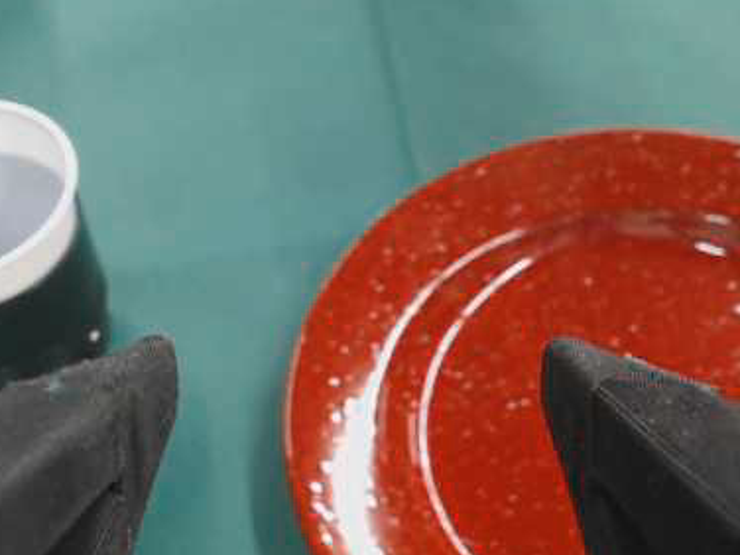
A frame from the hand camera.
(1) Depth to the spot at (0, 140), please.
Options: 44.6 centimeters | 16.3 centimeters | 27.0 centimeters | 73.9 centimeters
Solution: 44.6 centimeters
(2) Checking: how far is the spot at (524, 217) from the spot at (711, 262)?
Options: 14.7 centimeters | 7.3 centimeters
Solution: 7.3 centimeters
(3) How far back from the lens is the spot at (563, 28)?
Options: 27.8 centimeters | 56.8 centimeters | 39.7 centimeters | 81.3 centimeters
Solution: 56.8 centimeters
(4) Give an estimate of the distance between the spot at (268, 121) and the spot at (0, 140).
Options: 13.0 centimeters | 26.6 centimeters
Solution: 13.0 centimeters
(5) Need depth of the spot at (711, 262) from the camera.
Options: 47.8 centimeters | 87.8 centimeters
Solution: 47.8 centimeters
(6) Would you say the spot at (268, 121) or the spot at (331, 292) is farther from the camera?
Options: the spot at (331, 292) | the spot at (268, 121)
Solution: the spot at (268, 121)
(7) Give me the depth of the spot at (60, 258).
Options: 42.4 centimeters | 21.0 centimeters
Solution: 42.4 centimeters
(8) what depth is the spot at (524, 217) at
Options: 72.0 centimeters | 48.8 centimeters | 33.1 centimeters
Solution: 48.8 centimeters
